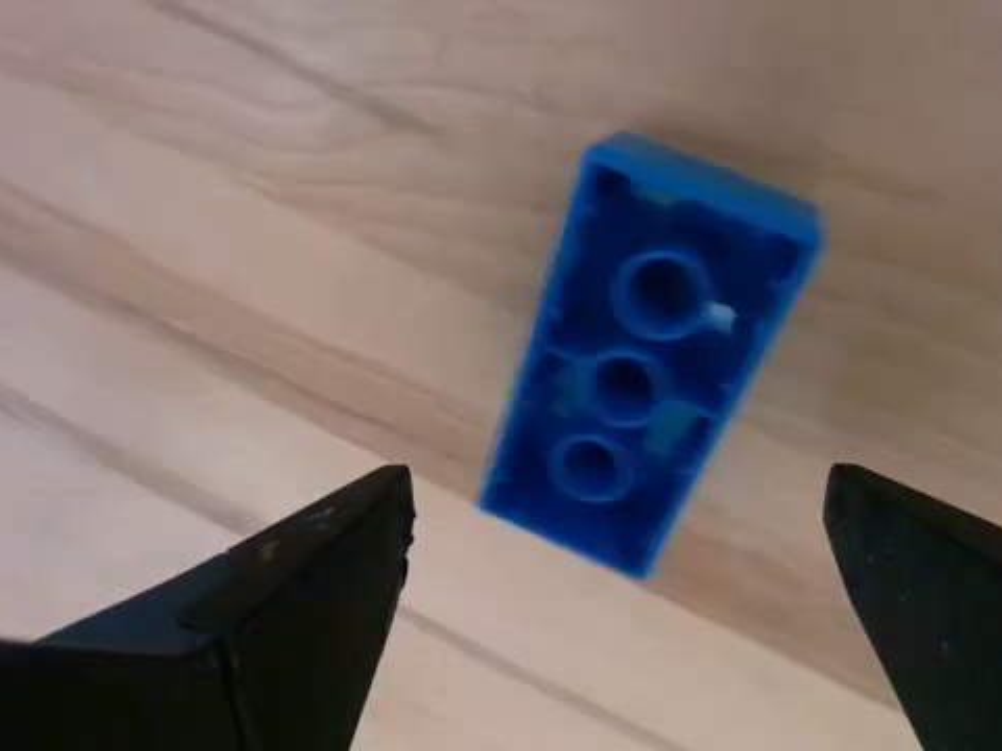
### Give the true size of the small blue studded plastic brick at (692,247) along its longest axis. Answer in centimetres.
6.9

### Does the small blue studded plastic brick at (692,247) surpass 5.1 cm in width? Write 1 for yes and 0 for no.
0

